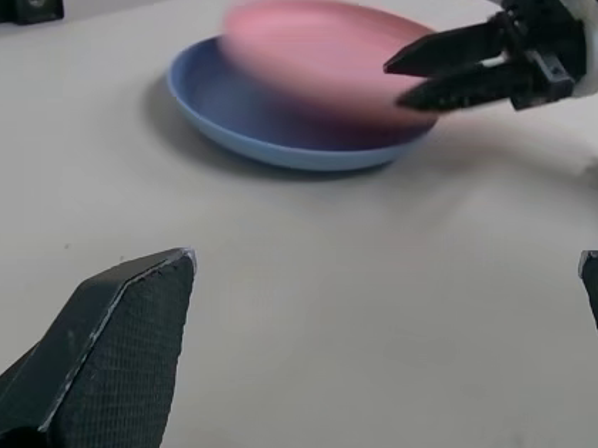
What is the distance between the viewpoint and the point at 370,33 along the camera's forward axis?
0.433 meters

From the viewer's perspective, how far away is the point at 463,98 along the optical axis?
307mm

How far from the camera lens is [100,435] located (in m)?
0.067

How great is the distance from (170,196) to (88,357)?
0.245m

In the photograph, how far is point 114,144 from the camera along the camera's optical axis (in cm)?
33.7

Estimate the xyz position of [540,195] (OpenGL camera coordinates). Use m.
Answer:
(0.155, 0.018, -0.349)

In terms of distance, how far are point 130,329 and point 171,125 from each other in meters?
0.299

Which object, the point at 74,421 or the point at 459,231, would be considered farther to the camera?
the point at 459,231

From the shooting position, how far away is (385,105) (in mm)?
334

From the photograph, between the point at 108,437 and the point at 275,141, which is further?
the point at 275,141

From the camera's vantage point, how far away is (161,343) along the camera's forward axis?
0.287 feet

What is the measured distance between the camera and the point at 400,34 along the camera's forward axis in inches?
16.75

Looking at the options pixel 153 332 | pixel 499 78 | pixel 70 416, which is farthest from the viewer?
pixel 499 78

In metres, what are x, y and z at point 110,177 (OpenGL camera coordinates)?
(-0.102, 0.026, -0.312)

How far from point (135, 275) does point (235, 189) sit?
0.236 metres

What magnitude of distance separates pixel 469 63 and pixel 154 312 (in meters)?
0.298

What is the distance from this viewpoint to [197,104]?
36.5cm

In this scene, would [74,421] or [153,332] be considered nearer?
[74,421]

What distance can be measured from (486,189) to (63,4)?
0.384 m

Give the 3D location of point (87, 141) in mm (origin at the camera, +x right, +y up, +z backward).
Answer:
(-124, 49, -337)

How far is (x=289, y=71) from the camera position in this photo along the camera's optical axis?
0.332 meters

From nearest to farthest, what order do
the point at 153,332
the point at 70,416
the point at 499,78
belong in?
the point at 70,416
the point at 153,332
the point at 499,78

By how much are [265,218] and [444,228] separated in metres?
0.101
